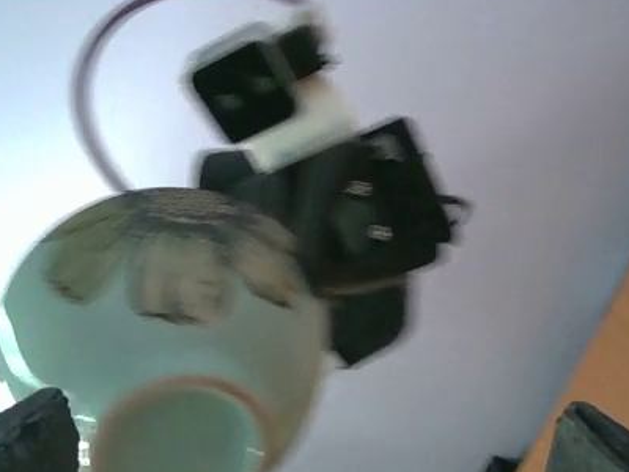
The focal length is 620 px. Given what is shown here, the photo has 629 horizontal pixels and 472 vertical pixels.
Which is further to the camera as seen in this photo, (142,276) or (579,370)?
(579,370)

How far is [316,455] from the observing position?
2.946ft

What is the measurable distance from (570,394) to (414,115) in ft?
1.20

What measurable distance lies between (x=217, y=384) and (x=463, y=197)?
62.0cm

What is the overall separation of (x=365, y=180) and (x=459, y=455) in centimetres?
70.0

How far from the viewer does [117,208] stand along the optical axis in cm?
19.7

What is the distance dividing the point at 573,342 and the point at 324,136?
0.62 metres

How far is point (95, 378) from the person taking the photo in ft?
0.54

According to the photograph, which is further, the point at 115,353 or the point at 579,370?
the point at 579,370

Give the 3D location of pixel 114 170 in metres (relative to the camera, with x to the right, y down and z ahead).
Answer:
(-0.263, -0.086, 0.802)

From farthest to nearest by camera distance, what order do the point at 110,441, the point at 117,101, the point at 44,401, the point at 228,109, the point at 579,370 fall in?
the point at 117,101 > the point at 579,370 > the point at 228,109 > the point at 110,441 > the point at 44,401

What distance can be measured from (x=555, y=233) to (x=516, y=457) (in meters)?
0.32

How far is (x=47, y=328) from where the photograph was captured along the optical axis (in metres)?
0.17

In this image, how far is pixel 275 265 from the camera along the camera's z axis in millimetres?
202

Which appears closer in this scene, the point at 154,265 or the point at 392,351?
the point at 154,265

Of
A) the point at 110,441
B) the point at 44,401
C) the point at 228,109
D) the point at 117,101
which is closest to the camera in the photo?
the point at 44,401

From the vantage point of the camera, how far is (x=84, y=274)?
181mm

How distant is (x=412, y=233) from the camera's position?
0.919ft

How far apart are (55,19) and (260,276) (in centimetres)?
69.7

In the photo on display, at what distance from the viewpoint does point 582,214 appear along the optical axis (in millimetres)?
731

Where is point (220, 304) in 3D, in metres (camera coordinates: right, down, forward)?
(-0.027, 0.020, 0.181)

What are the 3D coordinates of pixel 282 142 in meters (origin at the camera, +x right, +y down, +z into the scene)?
(-0.015, -0.044, 0.289)

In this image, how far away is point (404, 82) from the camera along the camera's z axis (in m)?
0.71
